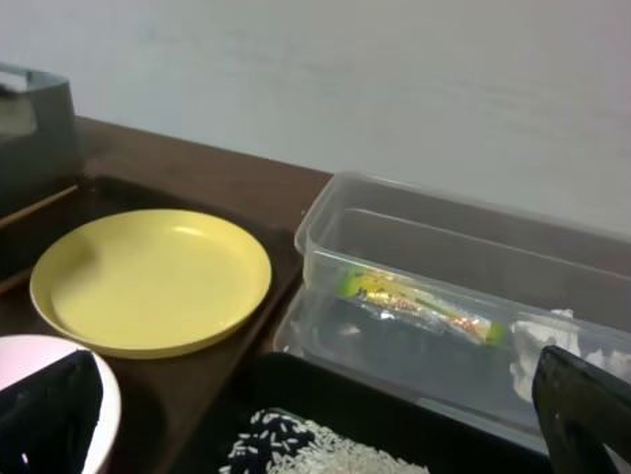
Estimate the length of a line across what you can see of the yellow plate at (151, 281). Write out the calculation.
True size ≈ 18.1 cm
Edges: (30, 284), (269, 284)
Apparent size = 269 − 30 = 239 px
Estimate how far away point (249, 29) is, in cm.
57.6
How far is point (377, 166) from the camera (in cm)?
61.4
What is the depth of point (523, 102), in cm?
52.6
